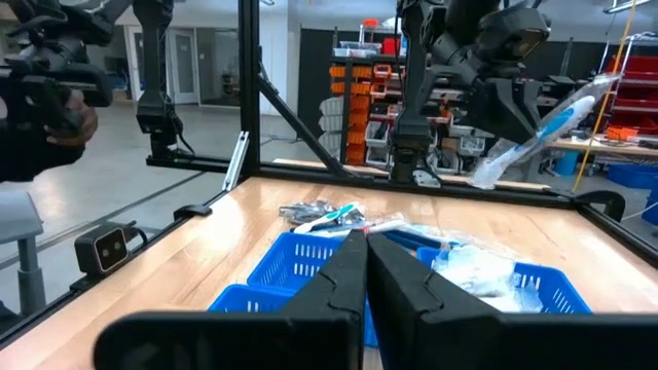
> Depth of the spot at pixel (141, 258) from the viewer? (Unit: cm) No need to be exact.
43 cm
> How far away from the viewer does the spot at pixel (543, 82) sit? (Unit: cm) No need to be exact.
37 cm
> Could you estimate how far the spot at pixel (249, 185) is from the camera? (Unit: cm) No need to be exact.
72 cm
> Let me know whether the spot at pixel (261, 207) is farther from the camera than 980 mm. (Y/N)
N
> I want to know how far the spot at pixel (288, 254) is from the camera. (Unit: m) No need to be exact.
0.40 m
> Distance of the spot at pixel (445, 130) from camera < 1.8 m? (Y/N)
N
